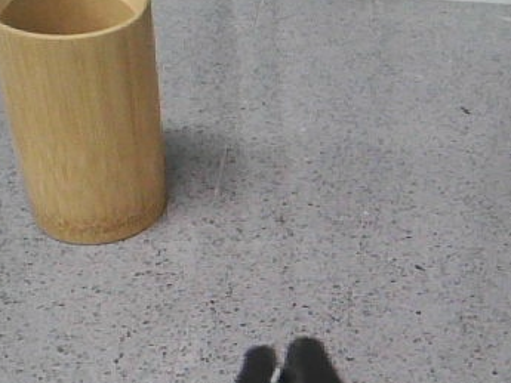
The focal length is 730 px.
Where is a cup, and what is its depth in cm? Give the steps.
Location: (58, 19)
Edges: (9, 120), (157, 83)
Size in pixels = √((157 − 9)² + (120 − 83)²) = 153 px
Real size ≈ 7.4 cm
Distance from the camera = focal length × real size ÷ size in pixels = 730 × 7.4 ÷ 153 = 35.3 cm
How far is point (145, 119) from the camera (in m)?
0.381
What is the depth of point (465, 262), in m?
0.411
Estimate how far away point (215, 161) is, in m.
0.472
